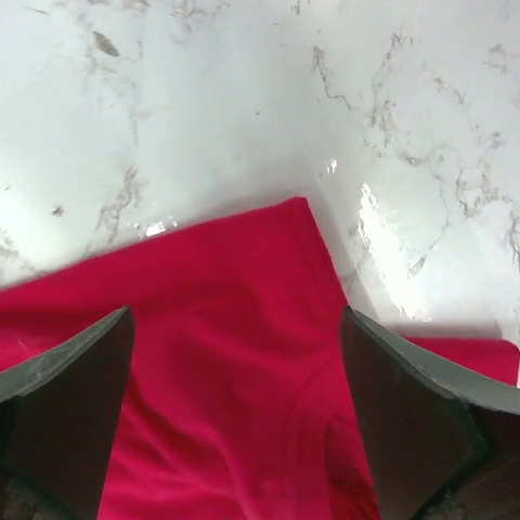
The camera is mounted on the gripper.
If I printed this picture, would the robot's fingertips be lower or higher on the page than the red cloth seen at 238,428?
Higher
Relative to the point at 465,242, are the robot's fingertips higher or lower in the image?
Lower
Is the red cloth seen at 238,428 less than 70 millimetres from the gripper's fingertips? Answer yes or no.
No
